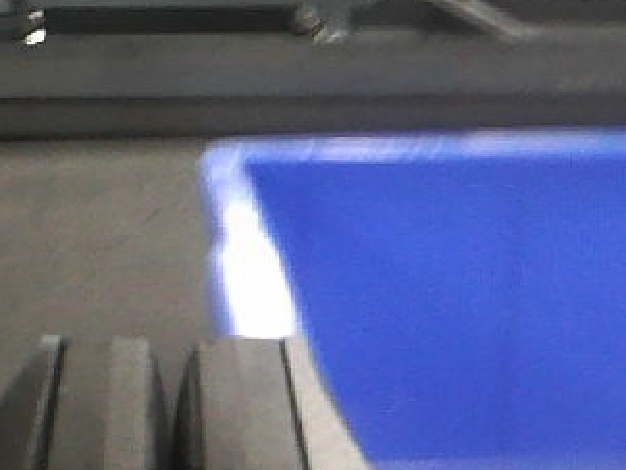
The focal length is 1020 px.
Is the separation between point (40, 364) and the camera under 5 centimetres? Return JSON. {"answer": false}
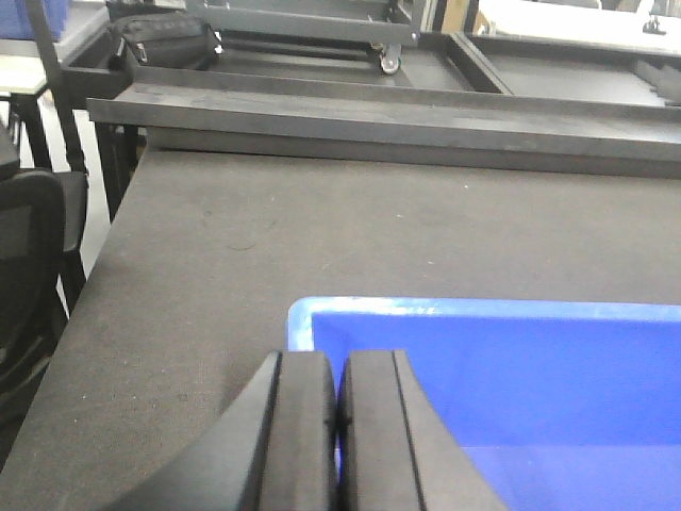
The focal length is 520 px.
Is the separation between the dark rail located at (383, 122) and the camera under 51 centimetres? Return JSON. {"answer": false}
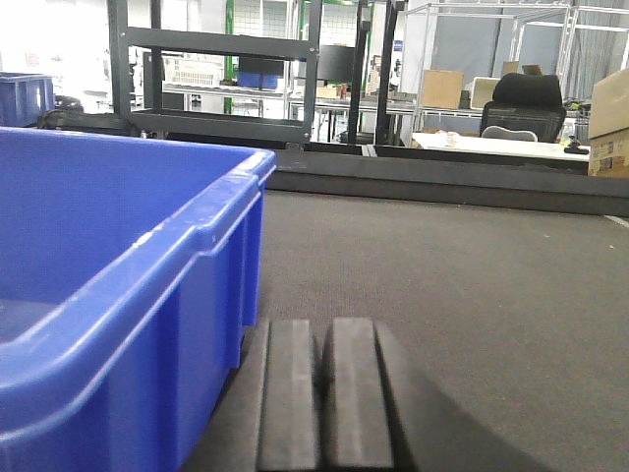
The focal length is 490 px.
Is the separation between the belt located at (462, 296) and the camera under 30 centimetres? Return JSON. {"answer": false}
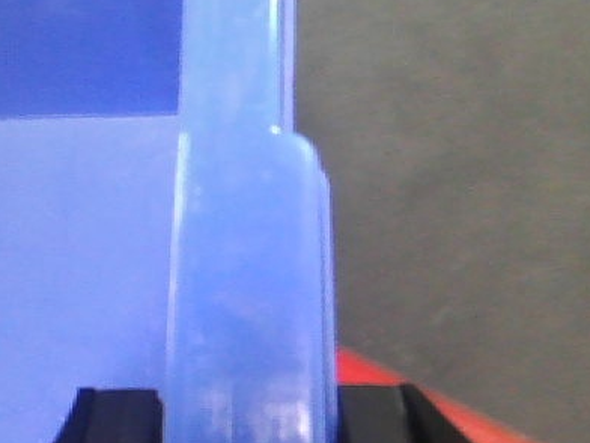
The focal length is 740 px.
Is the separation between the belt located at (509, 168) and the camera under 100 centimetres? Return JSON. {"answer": true}
